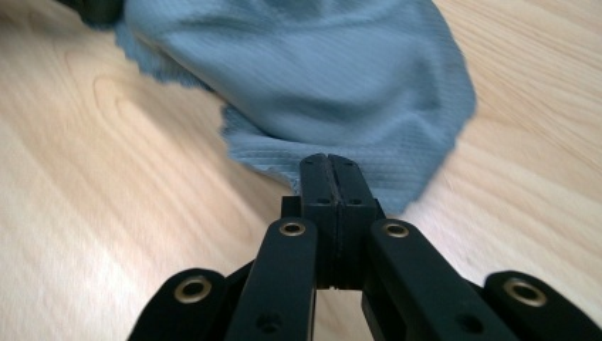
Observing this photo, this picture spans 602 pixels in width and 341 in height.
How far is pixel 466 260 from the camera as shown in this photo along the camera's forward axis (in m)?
0.126

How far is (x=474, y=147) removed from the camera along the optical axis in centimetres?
15.1

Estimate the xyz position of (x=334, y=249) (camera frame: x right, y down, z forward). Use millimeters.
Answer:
(9, 21, 80)

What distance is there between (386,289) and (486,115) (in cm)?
13.5

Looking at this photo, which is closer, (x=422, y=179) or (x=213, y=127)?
(x=422, y=179)

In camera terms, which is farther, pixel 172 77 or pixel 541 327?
pixel 172 77

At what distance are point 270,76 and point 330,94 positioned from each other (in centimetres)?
3.1

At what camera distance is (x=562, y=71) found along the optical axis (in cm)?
17.4

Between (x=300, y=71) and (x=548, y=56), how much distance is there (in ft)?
0.487

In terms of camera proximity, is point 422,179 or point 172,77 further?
point 172,77

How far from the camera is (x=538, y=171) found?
146mm

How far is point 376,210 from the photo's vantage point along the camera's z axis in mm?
77

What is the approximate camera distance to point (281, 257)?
0.203ft

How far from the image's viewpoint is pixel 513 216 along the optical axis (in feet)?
0.443

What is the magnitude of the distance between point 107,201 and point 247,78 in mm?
84

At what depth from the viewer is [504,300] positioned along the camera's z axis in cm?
5.4

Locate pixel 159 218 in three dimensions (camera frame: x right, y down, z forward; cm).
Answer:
(-6.1, 2.1, 13.3)

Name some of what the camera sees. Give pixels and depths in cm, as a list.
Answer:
- cloth [320, 78]: 15.4 cm
